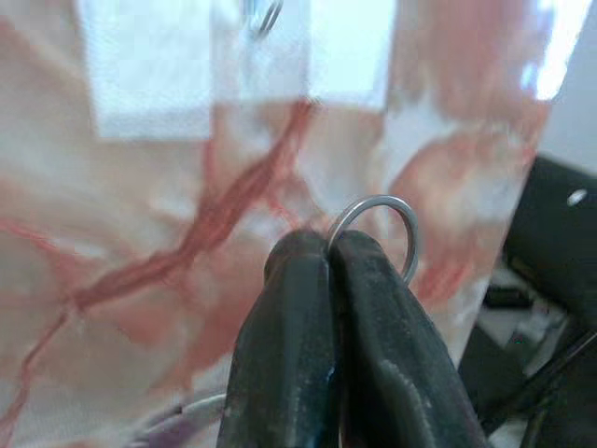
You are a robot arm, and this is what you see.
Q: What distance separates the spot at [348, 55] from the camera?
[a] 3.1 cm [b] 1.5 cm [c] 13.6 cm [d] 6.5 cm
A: [c] 13.6 cm
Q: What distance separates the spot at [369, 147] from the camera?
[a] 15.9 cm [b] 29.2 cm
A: [a] 15.9 cm
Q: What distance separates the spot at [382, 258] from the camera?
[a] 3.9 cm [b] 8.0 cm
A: [b] 8.0 cm
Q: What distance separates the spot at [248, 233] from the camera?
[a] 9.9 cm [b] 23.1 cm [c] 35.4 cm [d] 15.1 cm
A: [d] 15.1 cm
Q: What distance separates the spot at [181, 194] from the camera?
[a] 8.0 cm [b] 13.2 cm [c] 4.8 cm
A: [b] 13.2 cm
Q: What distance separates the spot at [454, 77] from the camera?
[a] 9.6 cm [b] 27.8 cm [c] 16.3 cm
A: [c] 16.3 cm
